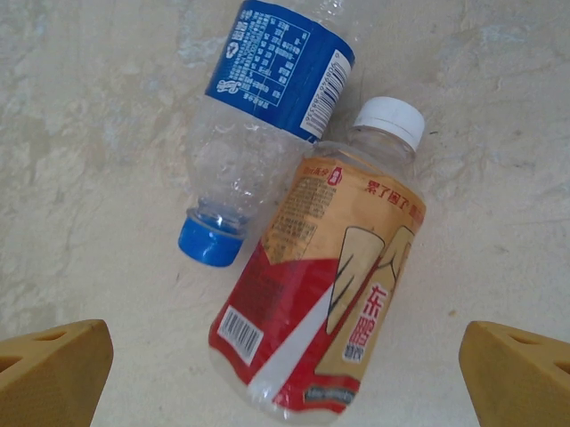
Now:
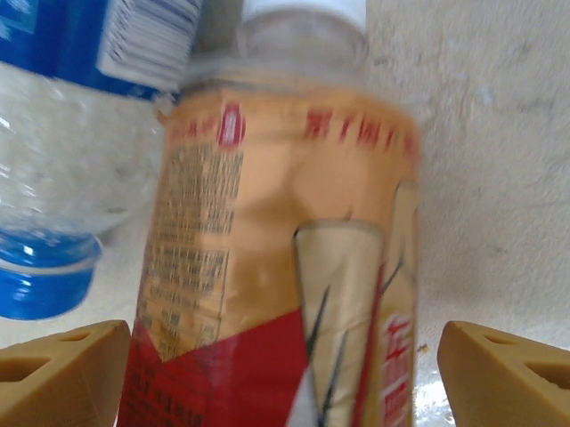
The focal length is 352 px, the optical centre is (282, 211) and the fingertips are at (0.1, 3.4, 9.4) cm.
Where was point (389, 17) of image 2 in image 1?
[440, 108]
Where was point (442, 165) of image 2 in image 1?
[468, 195]
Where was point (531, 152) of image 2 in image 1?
[522, 191]
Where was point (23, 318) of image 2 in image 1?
[207, 262]
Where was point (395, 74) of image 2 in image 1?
[442, 140]
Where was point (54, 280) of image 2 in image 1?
[228, 241]
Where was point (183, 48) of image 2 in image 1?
[329, 116]
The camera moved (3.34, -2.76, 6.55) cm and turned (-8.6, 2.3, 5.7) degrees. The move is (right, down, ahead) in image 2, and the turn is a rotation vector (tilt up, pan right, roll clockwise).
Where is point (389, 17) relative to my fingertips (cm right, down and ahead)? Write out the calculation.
In image 1: (440, 108)
Lens distortion: small
With the camera's turn undone = (440, 108) rotated by (8.6, -2.3, -5.7) degrees = (418, 34)
Disparity in x = 418 - 389 = 29 px
Pixels from centre = 418 - 282 = 136 px
Depth = (focal length · move right - pixels from centre · move ahead) / disparity = (352 · 3.34 - 136 · 6.55) / 29 = (1175.68 - 890.8) / 29 = 284.88 / 29 = 9.8 cm
Right of the camera = (x - centre x) · depth / focal length = (389 - 282) · 9.8 / 352 = 3.0 cm
Down from the camera = (y - centre y) · depth / focal length = (17 - 211) · 9.8 / 352 = -5.4 cm
Offset = (right, down, depth) - fingertips = (3.0, -5.4, 9.8) - (0.1, 3.4, 9.4) = (2.9, -8.8, 0.4) cm
Between the fingers? no
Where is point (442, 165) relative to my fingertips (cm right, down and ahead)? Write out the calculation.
In image 1: (468, 195)
Lens distortion: small
With the camera's turn undone = (468, 195) rotated by (8.6, -2.3, -5.7) degrees = (449, 124)
Disparity in y = 124 - 165 = -41 px
Pixels from centre = 124 - 211 = -87 px
Depth = (focal length · move down - pixels from centre · move ahead) / disparity = (352 · (-2.76) - (-87) · 6.55) / (-41) = (-971.52 - (-569.85)) / (-41) = -401.67 / (-41) = 9.8 cm
Right of the camera = (x - centre x) · depth / focal length = (442 - 282) · 9.8 / 352 = 4.5 cm
Down from the camera = (y - centre y) · depth / focal length = (165 - 211) · 9.8 / 352 = -1.3 cm
Offset = (right, down, depth) - fingertips = (4.5, -1.3, 9.8) - (0.1, 3.4, 9.4) = (4.4, -4.7, 0.4) cm
Between the fingers? no
